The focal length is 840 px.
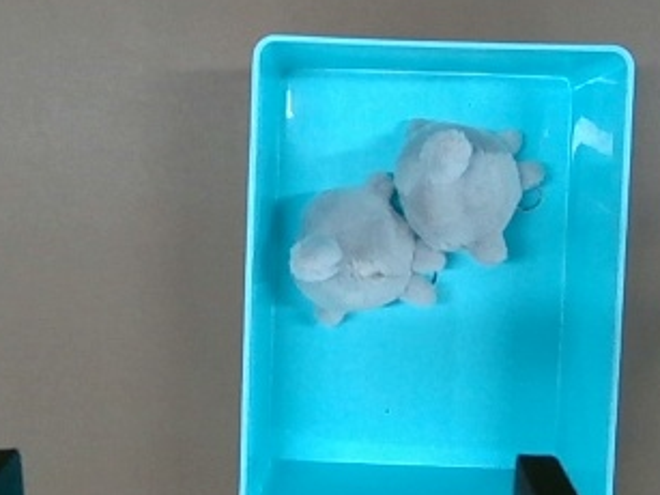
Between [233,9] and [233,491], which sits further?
[233,491]

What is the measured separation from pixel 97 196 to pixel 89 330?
0.103 meters

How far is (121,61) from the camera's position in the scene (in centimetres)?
62.3

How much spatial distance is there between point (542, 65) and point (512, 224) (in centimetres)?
12.4

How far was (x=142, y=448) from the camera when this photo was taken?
656 mm

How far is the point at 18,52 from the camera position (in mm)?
623

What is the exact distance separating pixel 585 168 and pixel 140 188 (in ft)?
1.083

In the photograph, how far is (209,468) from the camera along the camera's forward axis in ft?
2.156

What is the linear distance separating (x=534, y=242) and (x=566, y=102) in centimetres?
10.8

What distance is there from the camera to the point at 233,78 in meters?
0.625

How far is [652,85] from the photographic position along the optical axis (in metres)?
0.623

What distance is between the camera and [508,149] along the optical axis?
61.3cm

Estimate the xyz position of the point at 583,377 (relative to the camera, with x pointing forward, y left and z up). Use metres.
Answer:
(0.594, -0.178, -0.090)

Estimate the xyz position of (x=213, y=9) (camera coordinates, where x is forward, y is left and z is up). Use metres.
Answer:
(0.619, 0.088, 0.180)

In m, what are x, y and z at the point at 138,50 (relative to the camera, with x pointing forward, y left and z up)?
(0.622, 0.146, 0.150)

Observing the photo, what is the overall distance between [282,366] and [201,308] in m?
0.077

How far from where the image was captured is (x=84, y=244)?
63.9cm

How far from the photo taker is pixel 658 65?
24.48 inches

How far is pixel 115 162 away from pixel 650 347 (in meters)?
0.433

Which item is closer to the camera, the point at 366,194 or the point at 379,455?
the point at 366,194
